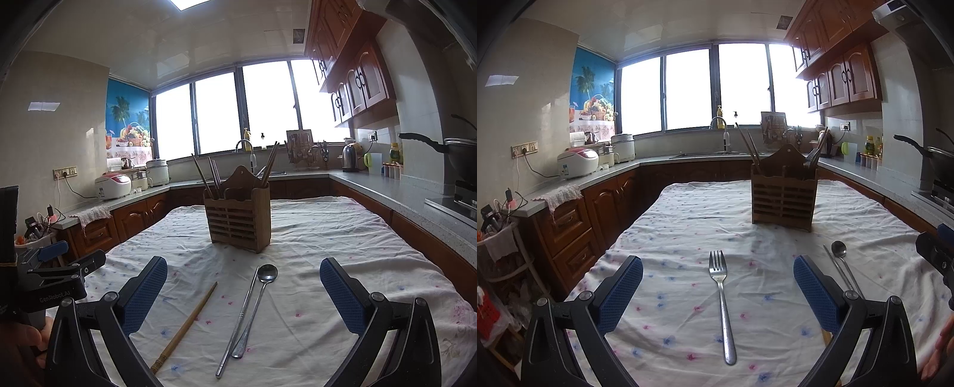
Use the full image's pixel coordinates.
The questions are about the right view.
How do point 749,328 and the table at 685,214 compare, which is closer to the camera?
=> Looks like point 749,328.
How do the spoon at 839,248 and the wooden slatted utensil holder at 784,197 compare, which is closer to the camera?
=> Looks like the spoon.
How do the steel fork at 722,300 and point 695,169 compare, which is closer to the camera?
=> Looks like the steel fork at 722,300.
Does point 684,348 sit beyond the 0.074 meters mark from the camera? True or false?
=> true
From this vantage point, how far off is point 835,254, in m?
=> 0.277 meters or so.
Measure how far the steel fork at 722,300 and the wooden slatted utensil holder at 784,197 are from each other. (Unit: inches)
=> Estimated: 10.0 inches.
